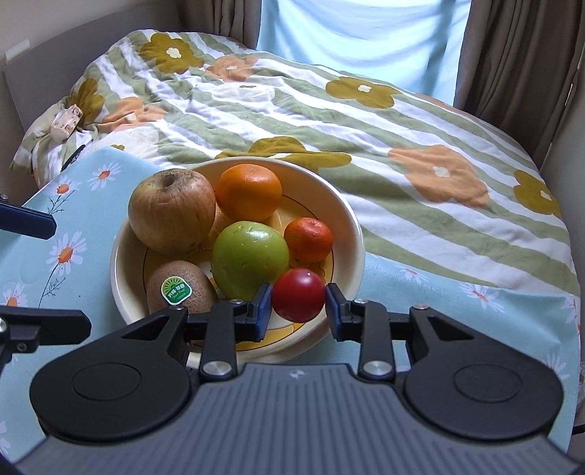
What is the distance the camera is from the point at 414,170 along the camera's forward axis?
2.014 feet

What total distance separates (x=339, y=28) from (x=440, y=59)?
0.55 metres

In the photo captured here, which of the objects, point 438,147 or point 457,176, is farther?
point 438,147

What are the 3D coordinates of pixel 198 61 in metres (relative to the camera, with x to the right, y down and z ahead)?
(-0.455, -0.770, 1.049)

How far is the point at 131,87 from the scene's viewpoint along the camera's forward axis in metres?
0.84

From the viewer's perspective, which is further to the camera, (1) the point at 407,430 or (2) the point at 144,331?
(2) the point at 144,331

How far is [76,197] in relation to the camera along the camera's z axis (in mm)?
272

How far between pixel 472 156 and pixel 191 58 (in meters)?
1.22

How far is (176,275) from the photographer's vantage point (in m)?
0.17

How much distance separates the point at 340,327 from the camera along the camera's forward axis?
0.336 feet

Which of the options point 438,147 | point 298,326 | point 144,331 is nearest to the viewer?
point 144,331

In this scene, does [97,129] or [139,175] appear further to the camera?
[97,129]

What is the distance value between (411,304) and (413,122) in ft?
2.48

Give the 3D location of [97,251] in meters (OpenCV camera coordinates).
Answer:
(-0.201, 0.027, 0.223)

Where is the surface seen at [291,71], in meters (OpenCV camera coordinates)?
(-0.019, -0.612, 0.960)

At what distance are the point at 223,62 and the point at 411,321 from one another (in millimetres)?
1320

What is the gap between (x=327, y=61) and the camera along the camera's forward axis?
1.29m

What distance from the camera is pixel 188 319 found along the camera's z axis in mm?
90

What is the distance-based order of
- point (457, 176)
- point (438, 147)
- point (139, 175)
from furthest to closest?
point (438, 147), point (457, 176), point (139, 175)

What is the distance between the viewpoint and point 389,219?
514mm

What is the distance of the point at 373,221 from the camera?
50.8cm

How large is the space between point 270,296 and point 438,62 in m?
1.46

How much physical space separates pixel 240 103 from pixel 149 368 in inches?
35.59
